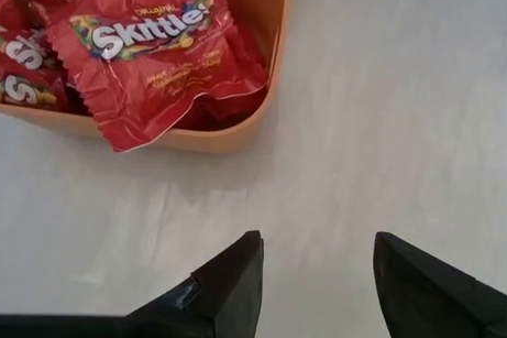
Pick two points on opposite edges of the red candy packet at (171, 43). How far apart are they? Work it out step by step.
Actual size ~ 7.3 cm
Endpoints: (79, 90), (229, 15)
Apparent size = sqrt((229 - 79)**2 + (90 - 15)**2) = 168 px
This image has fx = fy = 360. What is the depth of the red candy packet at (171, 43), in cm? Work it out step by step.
Depth = focal length * actual size / apparent size = 360 * 7.3 / 168 = 15.6 cm
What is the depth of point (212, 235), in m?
0.203
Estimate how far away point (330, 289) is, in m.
0.199
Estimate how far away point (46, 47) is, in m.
0.171
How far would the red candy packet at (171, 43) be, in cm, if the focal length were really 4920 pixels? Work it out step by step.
Depth = focal length * actual size / apparent size = 4920 * 7.3 / 168 = 213.8 cm
